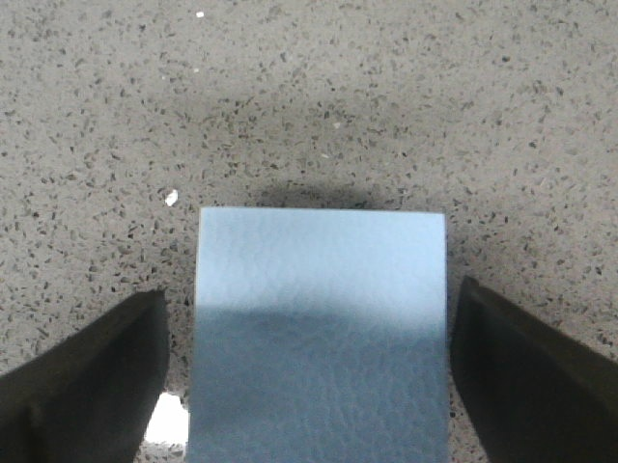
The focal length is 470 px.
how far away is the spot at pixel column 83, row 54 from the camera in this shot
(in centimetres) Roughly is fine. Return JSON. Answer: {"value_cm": 18}
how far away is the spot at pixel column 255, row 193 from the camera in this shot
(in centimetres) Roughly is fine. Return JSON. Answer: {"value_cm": 18}
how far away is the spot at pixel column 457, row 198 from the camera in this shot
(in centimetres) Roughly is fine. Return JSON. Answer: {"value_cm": 18}
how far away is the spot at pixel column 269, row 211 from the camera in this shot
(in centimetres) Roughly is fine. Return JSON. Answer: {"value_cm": 11}
